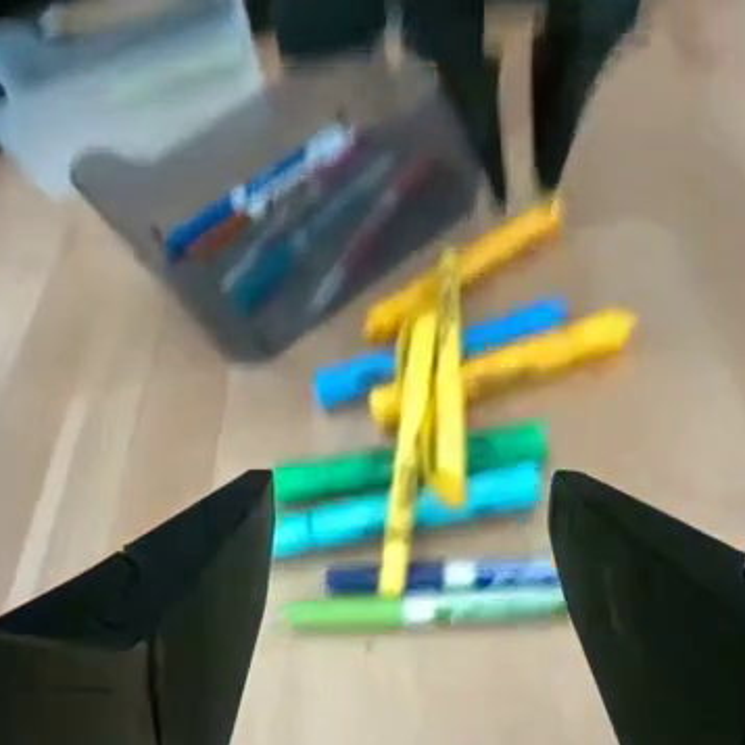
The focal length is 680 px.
Q: Which way would you flick the yellow marker at (x=593, y=337), right or left from the camera's view, to shrink its gap to the green marker at (x=347, y=472)?
A: Left
Q: Does the yellow marker at (x=593, y=337) come before or after the image centre in a right-to-left scan?
A: Before
Q: Using the usual image convention with the origin at the top-left corner, which has a smaller row index: the green marker at (x=347, y=472) or the yellow marker at (x=593, y=337)?
A: The yellow marker
